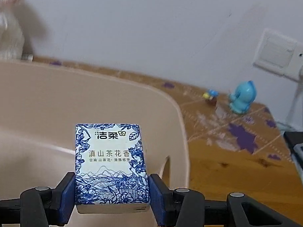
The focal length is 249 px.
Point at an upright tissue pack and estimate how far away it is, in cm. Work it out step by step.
Position in the image: (110, 162)
Opposite edges: (75, 164), (145, 163)
Apparent size = √((145 - 75)² + (164 - 163)²) = 70 px
Real size ≈ 4.0 cm
Distance from the camera = focal length × real size / apparent size = 249 × 4.0 / 70 = 14.2 cm
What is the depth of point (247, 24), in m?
0.43
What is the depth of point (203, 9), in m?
0.43
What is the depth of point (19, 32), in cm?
47.2
